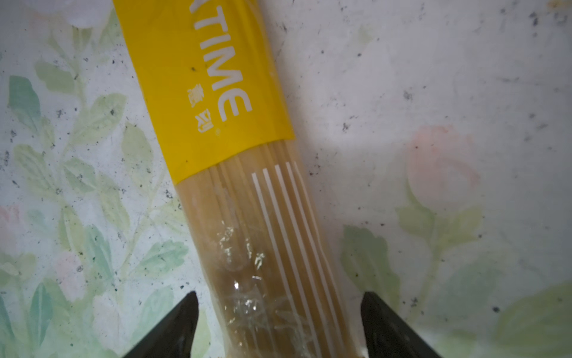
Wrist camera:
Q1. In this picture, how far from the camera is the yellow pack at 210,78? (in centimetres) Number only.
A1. 9.5

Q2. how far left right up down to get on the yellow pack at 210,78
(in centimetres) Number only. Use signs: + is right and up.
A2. [-3.2, +8.9]

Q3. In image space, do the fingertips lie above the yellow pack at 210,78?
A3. no

